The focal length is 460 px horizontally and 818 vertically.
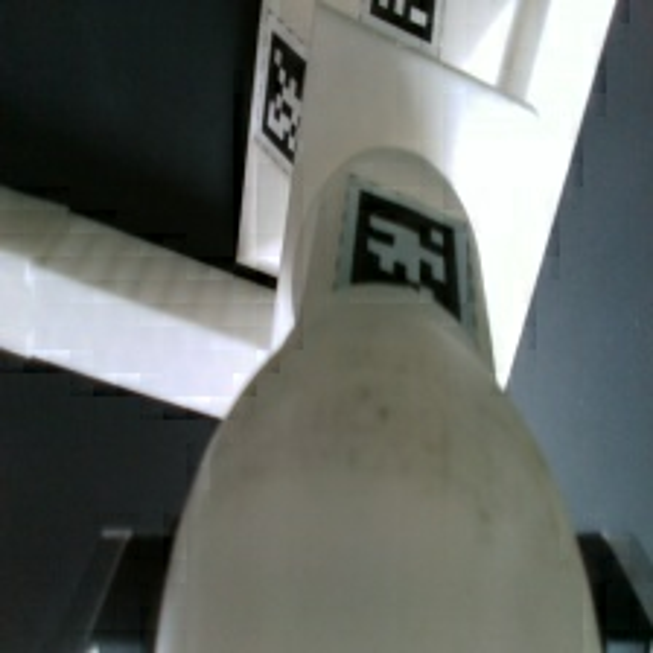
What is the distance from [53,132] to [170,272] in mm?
51

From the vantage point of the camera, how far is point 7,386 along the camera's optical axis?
0.634 feet

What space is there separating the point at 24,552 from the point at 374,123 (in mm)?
205

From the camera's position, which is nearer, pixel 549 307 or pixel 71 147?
pixel 71 147

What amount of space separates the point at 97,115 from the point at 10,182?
38 mm

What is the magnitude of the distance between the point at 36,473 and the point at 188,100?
12.1 centimetres

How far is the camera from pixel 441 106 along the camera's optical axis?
11.4 centimetres

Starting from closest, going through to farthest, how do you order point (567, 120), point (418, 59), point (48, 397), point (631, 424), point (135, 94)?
point (418, 59)
point (567, 120)
point (135, 94)
point (48, 397)
point (631, 424)

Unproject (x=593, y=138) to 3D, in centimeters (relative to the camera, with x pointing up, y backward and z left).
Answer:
(4.0, -17.9, -10.2)

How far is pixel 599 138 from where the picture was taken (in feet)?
0.589

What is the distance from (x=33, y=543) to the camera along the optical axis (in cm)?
21.5

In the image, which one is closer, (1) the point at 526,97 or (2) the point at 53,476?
(1) the point at 526,97

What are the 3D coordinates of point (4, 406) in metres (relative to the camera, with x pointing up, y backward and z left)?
(-0.020, -0.195, 0.139)

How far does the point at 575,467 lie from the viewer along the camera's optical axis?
22.0cm

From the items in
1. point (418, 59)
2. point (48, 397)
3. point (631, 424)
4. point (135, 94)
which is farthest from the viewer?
point (631, 424)

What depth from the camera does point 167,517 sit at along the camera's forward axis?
21.5 cm

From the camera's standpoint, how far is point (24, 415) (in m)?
0.197

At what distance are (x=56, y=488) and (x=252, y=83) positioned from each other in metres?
0.137

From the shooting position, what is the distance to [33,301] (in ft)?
0.502

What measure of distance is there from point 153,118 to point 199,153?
0.057ft

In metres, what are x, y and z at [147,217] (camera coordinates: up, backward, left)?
(0.023, -0.178, 0.071)

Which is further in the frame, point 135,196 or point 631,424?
point 631,424

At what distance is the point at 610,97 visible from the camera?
0.176m
